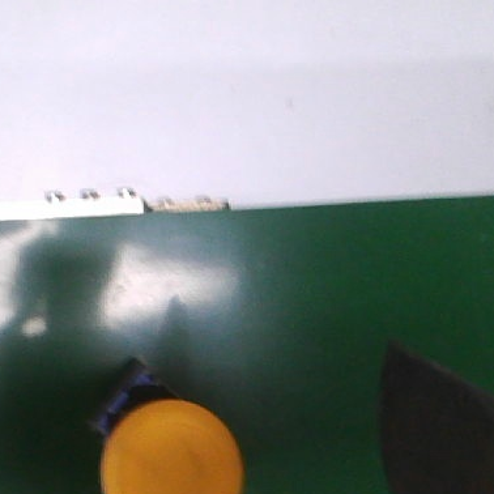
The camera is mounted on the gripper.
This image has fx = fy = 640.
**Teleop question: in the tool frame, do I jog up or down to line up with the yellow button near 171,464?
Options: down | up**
down

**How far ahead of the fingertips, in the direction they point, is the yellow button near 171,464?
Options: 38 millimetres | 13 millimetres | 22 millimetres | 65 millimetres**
38 millimetres

